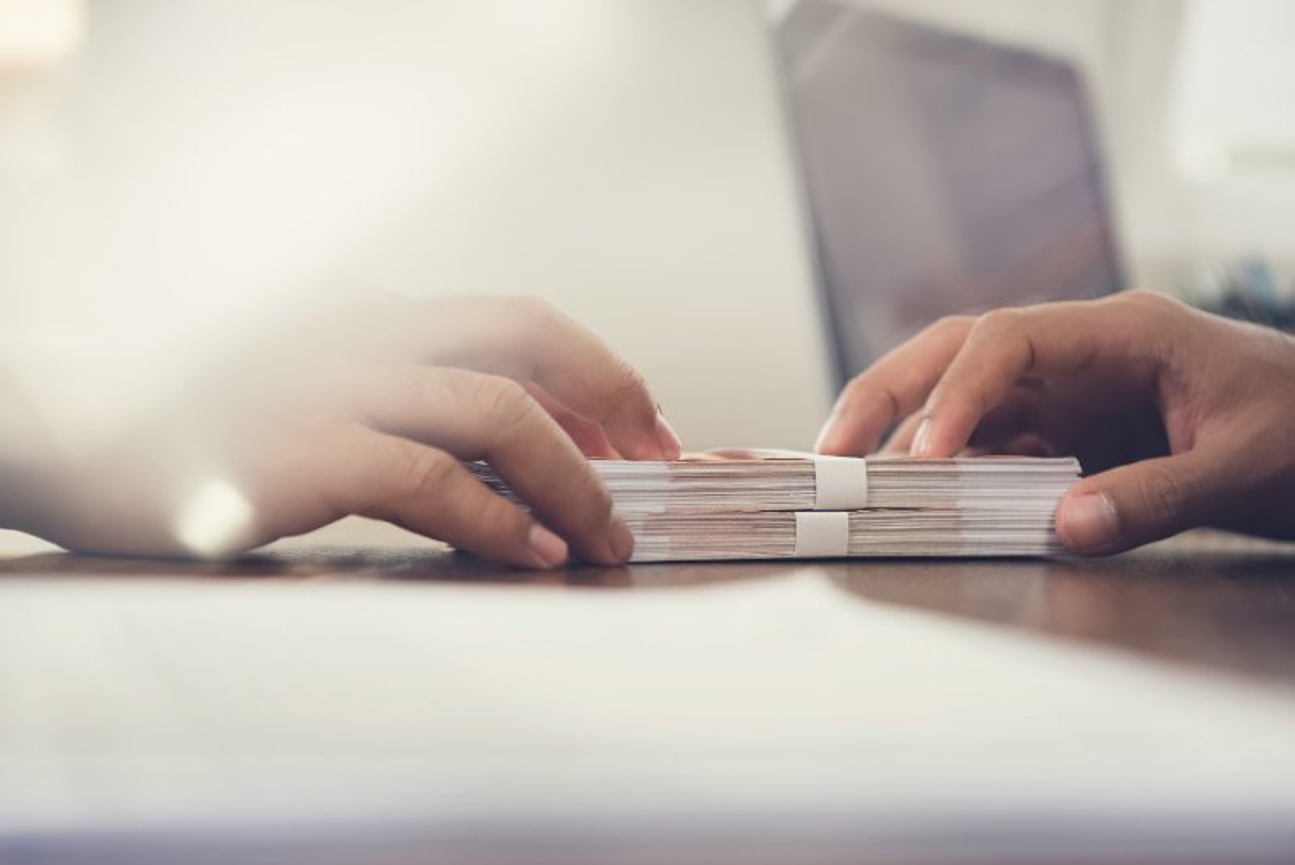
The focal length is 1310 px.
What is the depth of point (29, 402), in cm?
33.6
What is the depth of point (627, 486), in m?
0.322
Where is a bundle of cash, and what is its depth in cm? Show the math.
Position in the image: (834, 506)
Endpoints: (470, 467), (1052, 506)
Size in the image = sqrt((1052 - 470)**2 + (506 - 467)**2) = 583 px
Real size ~ 14.8 cm
Distance from the camera = focal length * real size / size in the image = 1310 * 14.8 / 583 = 33.3 cm
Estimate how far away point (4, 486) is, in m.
0.330
